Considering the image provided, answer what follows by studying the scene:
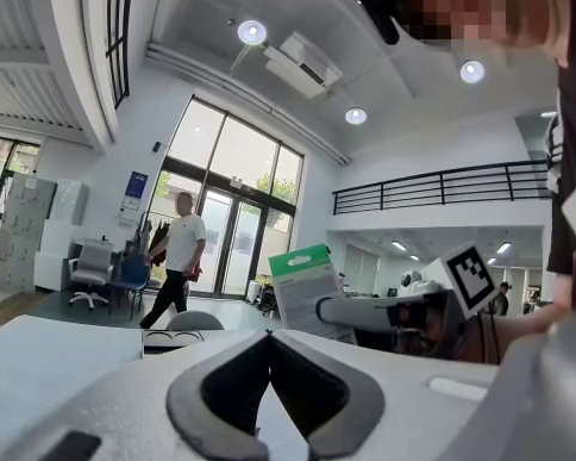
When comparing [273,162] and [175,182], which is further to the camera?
[273,162]

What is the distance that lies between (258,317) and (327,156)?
4.942m

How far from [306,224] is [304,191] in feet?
2.941

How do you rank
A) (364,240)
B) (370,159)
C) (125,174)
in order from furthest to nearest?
(364,240) → (370,159) → (125,174)

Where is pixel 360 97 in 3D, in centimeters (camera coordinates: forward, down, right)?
(409.0, -352.3, 195.5)

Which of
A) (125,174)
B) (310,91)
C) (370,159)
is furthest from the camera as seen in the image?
(370,159)

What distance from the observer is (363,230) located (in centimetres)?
460.9

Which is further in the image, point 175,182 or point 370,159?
point 370,159

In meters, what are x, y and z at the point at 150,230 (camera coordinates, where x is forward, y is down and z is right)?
(2.508, -0.029, -2.284)

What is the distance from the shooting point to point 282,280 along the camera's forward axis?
19.6 centimetres

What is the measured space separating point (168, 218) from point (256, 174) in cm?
229.6

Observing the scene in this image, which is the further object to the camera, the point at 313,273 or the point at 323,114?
the point at 323,114

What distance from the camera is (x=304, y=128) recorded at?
14.552 ft

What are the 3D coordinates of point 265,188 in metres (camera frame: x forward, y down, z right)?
(4.415, -1.046, -0.538)

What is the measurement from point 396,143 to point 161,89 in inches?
222.94

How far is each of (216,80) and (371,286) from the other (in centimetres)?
788.6

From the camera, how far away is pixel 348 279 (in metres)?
5.715

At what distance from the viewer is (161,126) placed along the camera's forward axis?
268.2cm

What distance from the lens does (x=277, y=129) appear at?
4382 millimetres

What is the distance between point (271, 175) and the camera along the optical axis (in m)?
4.557

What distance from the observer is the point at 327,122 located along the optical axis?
521.4cm

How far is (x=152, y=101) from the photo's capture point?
8.259 ft

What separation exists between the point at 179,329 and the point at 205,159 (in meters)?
3.672
